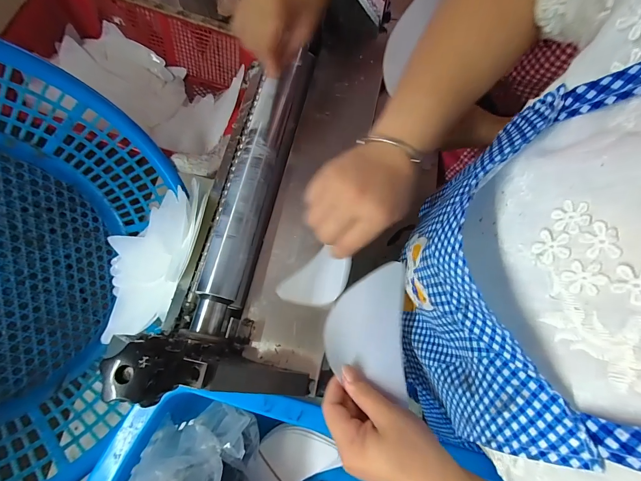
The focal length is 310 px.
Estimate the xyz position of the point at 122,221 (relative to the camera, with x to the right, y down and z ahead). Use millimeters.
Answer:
(-348, -33, 545)

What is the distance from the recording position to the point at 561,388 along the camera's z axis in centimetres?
15.7

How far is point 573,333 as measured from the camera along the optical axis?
160mm

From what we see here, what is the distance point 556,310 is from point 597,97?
4.50 inches

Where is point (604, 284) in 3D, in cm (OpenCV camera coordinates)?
(13.8, 2.2, 15.1)

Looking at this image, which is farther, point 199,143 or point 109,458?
point 199,143

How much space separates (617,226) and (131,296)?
1.993ft

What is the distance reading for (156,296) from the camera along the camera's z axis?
20.36 inches

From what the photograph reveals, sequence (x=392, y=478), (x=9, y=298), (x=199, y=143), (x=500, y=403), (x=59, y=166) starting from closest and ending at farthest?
(x=500, y=403) → (x=392, y=478) → (x=9, y=298) → (x=59, y=166) → (x=199, y=143)

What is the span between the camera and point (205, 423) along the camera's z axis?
1.171 feet

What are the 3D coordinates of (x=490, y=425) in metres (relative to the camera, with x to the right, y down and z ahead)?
(0.105, 0.114, 0.191)

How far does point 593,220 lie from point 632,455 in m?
0.104

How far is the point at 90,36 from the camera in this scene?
634 millimetres

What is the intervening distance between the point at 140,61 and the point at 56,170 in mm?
312

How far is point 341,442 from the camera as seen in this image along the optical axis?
24.3 centimetres

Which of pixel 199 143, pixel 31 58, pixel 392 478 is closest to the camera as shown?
pixel 392 478

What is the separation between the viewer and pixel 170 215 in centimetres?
50.3

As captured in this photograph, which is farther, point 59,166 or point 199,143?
point 199,143

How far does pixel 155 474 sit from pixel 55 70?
48.1 centimetres

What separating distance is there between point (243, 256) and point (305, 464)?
33.0cm

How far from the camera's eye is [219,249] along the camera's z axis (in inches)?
12.89

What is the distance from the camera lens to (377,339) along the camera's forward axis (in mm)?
301

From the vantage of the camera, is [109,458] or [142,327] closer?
[109,458]
